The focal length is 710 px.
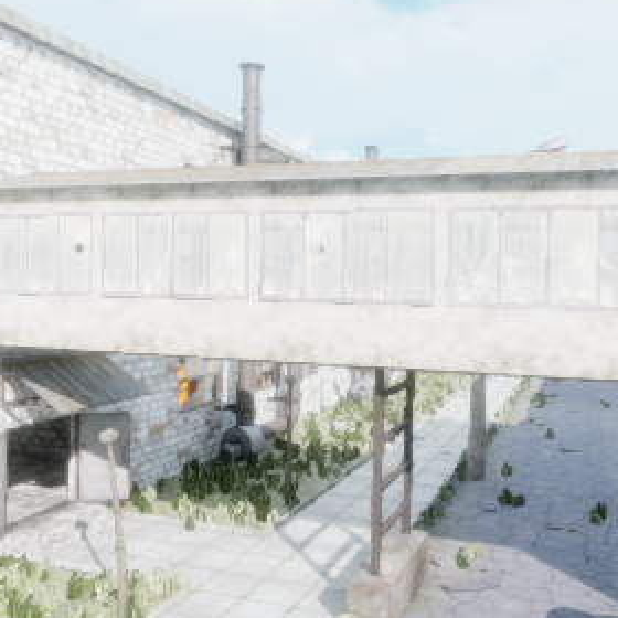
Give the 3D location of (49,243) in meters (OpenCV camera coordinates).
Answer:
(-7.84, -1.98, 22.07)

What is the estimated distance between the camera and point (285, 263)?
1134 inches

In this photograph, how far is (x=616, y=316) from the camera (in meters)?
9.90

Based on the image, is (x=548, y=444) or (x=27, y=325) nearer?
(x=27, y=325)

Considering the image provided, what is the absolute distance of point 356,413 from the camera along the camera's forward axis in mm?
30111

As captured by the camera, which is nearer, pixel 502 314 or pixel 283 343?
pixel 502 314

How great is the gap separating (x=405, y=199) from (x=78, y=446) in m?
11.0

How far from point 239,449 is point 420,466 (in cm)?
590

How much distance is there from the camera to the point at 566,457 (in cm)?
2425

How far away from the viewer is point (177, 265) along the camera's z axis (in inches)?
844

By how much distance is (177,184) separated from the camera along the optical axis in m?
12.6

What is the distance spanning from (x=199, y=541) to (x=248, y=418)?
24.8 ft

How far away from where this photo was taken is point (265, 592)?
43.9ft

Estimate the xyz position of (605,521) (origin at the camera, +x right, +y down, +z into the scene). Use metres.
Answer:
(7.54, 5.39, 17.44)

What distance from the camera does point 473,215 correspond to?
14090mm

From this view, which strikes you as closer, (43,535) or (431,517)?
(43,535)

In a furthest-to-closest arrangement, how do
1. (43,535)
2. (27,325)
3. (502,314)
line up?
(43,535)
(27,325)
(502,314)

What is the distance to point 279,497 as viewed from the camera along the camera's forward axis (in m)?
19.5

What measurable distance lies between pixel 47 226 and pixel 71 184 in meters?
3.57

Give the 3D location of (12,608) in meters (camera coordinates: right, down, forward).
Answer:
(-4.99, 5.07, 12.36)

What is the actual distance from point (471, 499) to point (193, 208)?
11746mm

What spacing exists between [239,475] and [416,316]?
11.7 meters

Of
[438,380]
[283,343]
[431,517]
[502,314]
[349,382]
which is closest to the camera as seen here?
[502,314]
